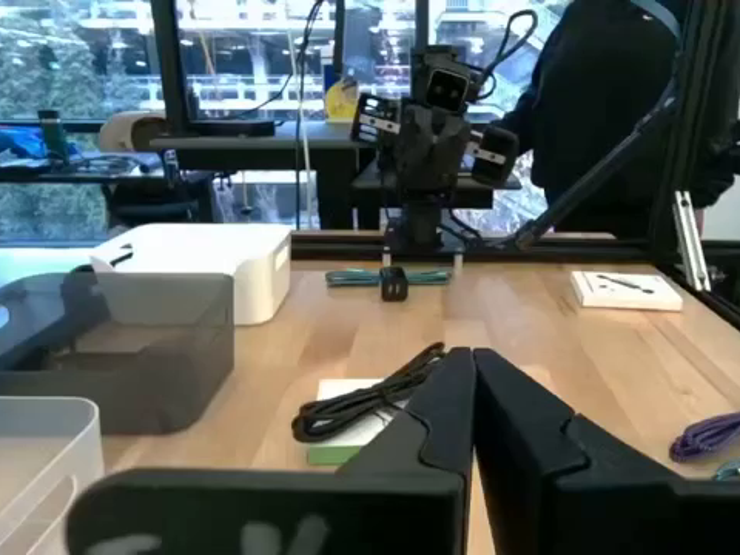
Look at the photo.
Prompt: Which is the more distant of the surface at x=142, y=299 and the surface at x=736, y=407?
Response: the surface at x=142, y=299

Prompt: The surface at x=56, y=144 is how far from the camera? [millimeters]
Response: 2217 millimeters

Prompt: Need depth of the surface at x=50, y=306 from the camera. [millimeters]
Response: 497 millimeters

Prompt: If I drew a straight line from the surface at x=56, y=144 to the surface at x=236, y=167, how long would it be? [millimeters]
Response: 1571 millimeters

